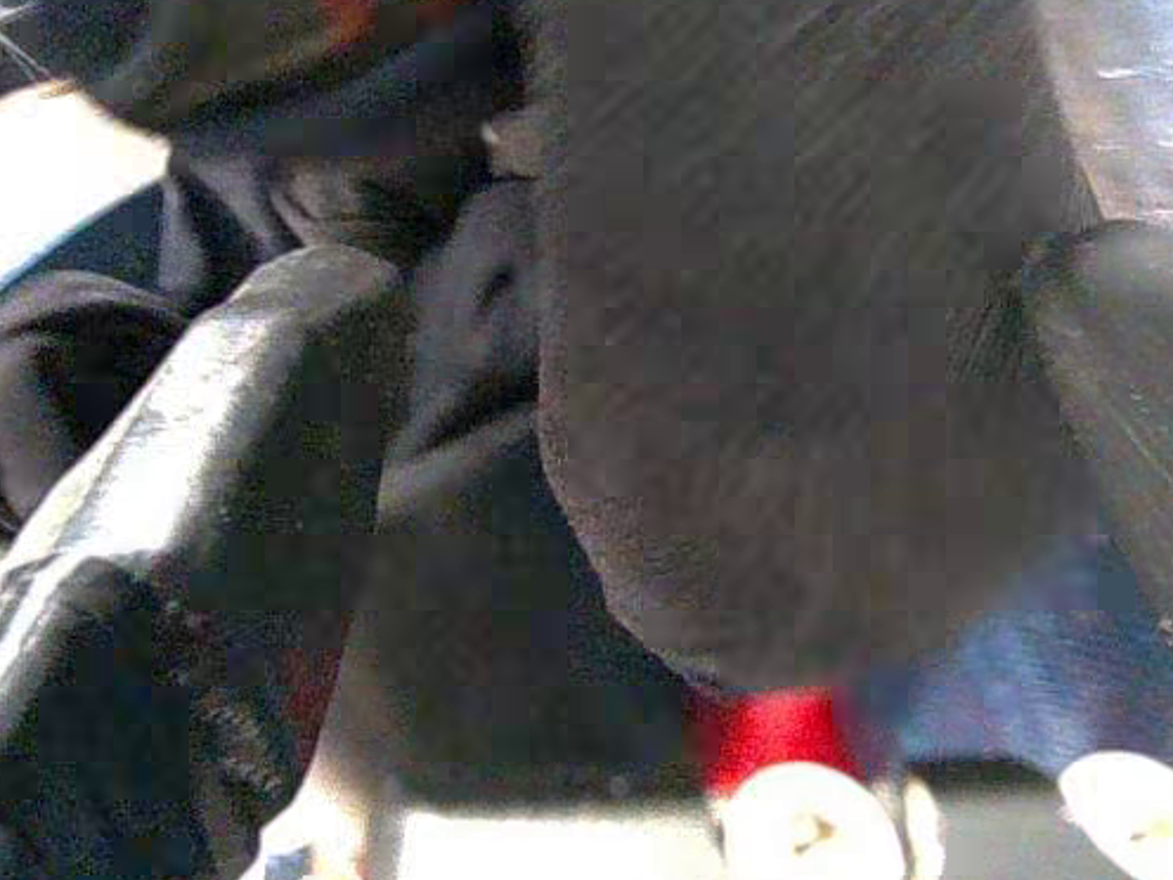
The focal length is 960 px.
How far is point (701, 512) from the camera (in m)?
0.110
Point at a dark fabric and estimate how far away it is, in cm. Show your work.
Position in the image: (809, 453)
Edge pixels: (541, 240), (1088, 203)
Span in the image = sqrt((1088 - 541)**2 + (240 - 203)**2) = 548 px
Actual span ~ 5.6 cm
Depth = focal length * actual span / span in the image = 960 * 5.6 / 548 = 9.8 cm
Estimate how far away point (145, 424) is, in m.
0.065
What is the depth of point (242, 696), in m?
0.063
